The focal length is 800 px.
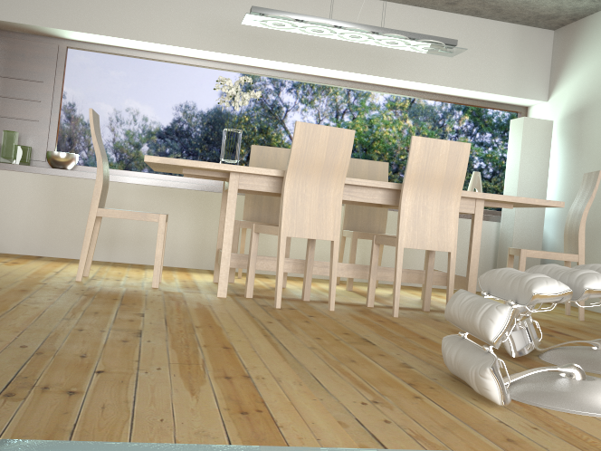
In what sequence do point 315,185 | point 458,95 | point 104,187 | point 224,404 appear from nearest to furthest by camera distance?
point 224,404, point 315,185, point 104,187, point 458,95

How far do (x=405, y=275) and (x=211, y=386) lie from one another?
3122 millimetres

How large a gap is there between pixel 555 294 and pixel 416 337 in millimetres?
1459

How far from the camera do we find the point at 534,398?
243cm

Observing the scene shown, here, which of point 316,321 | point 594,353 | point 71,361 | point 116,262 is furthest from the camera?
point 116,262

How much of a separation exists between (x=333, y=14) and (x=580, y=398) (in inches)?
198

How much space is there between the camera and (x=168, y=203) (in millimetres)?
6608

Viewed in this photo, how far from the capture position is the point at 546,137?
6.74 m

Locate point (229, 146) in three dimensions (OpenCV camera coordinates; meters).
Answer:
(-0.44, -0.50, 5.05)

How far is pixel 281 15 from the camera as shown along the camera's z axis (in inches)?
200

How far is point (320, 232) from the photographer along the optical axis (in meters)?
4.48

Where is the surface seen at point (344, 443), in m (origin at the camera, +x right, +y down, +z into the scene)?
(0.10, 0.49, 1.83)

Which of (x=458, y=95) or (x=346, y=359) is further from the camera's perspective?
(x=458, y=95)

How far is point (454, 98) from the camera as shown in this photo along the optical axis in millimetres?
7445

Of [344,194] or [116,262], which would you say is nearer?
[344,194]

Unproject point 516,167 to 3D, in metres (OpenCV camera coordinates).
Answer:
(1.85, -0.49, 6.76)

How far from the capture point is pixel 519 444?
1941 millimetres

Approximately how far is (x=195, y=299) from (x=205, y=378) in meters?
2.06

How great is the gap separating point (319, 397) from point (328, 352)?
0.78 meters

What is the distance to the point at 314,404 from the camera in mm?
2183

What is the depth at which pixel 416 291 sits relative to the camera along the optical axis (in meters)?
6.50

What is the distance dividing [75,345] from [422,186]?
2.35 metres

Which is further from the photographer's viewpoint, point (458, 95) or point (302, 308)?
point (458, 95)
